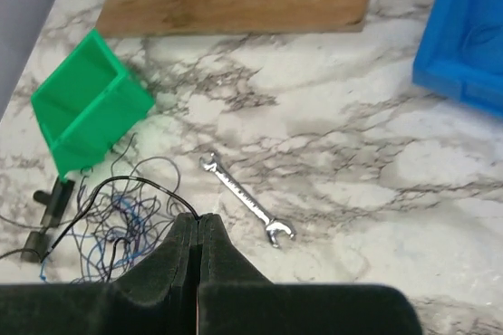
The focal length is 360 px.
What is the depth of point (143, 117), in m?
0.501
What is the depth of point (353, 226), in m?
0.338
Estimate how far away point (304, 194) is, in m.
0.369
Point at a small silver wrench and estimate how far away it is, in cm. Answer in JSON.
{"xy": [210, 163], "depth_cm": 42.7}
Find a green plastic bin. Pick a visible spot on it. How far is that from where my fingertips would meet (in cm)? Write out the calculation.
Where the fingertips would meet: pixel (201, 221), depth ≈ 14.9 cm
Green plastic bin: pixel (83, 113), depth ≈ 44.4 cm
Forward = object depth − fingertip depth = 44.4 − 14.9 = 29.5 cm
Right of the fingertips ≈ -16.0 cm
Down from the fingertips ≈ -9.5 cm
Total distance = √(forward² + right² + down²) = √(29.5² + (-16.0)² + (-9.5)²) = 34.9 cm
